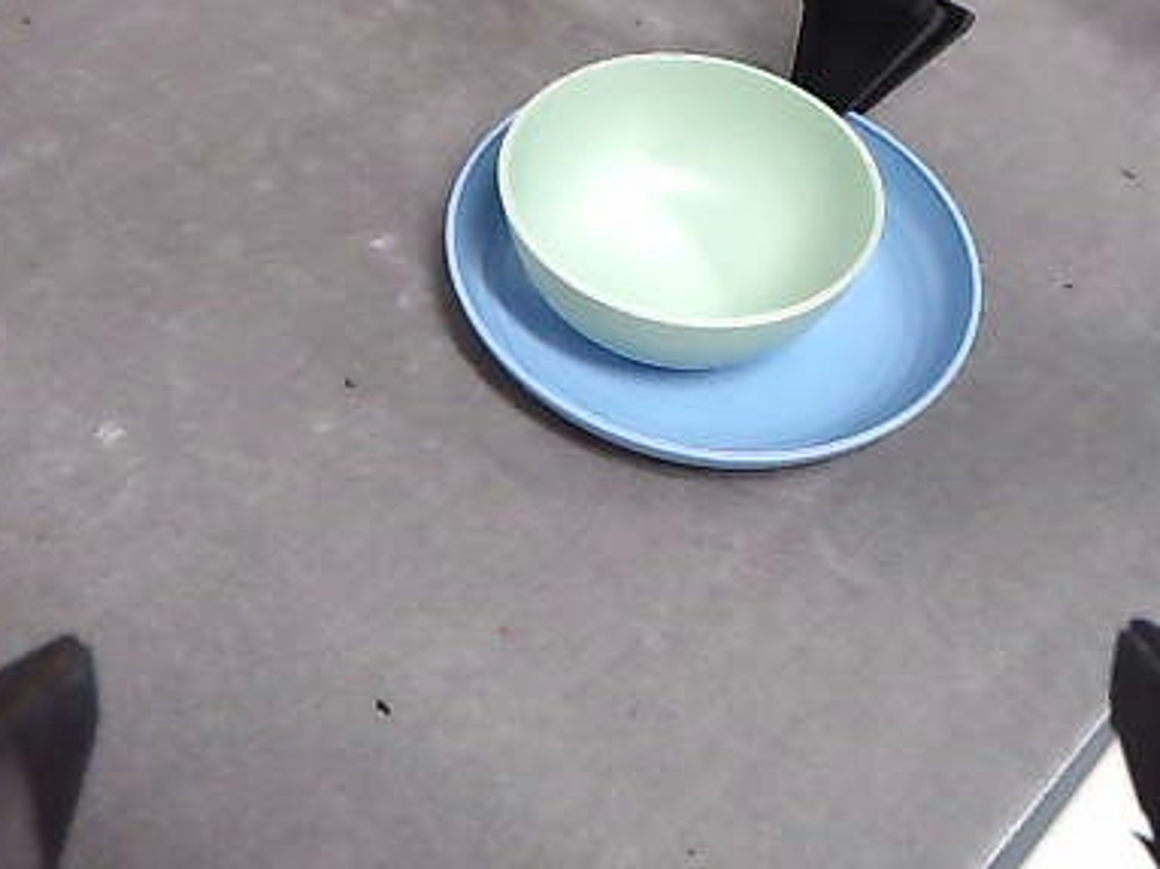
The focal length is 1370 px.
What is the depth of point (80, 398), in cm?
46.7
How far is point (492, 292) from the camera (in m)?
0.500
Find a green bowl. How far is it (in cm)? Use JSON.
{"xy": [692, 201], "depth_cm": 53.8}
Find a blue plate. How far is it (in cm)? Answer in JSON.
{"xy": [873, 364], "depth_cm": 50.4}
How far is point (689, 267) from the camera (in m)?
0.522
